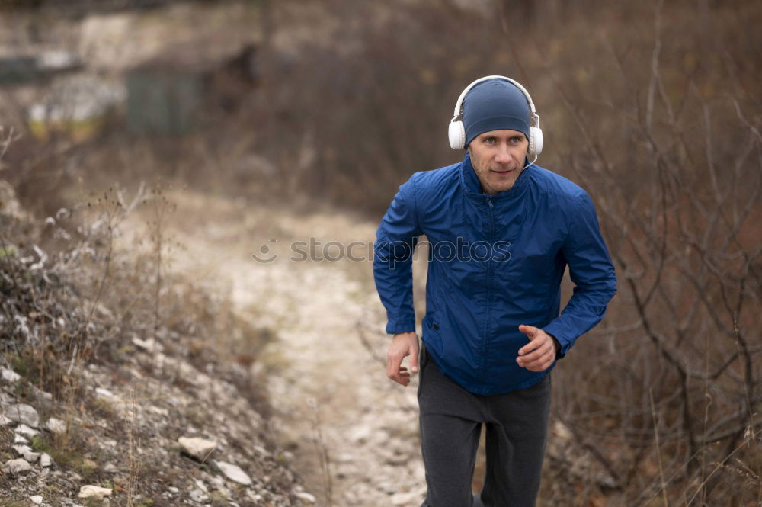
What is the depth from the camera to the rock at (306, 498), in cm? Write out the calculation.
Opposite edges: (294, 494), (316, 499)
Real size parallel to the image plane ≈ 11.4 cm
Apparent size = √((316 − 294)² + (499 − 494)²) = 23 px
Focal length ≈ 1480 px
Depth = focal length × real size ÷ apparent size = 1480 × 11.4 ÷ 23 = 733.6 cm
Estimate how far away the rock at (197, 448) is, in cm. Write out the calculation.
Opposite edges: (178, 438), (215, 450)
Real size parallel to the image plane ≈ 18.2 cm
Apparent size = √((215 − 178)² + (450 − 438)²) = 39 px
Depth = focal length × real size ÷ apparent size = 1480 × 18.2 ÷ 39 = 690.7 cm
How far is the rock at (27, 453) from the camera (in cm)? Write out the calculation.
Opposite edges: (13, 445), (37, 460)
Real size parallel to the image plane ≈ 10.9 cm
Apparent size = √((37 − 13)² + (460 − 445)²) = 28 px
Depth = focal length × real size ÷ apparent size = 1480 × 10.9 ÷ 28 = 576.1 cm
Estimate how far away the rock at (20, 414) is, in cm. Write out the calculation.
Opposite edges: (2, 409), (39, 418)
Real size parallel to the image plane ≈ 15.7 cm
Apparent size = √((39 − 2)² + (418 − 409)²) = 38 px
Depth = focal length × real size ÷ apparent size = 1480 × 15.7 ÷ 38 = 611.5 cm
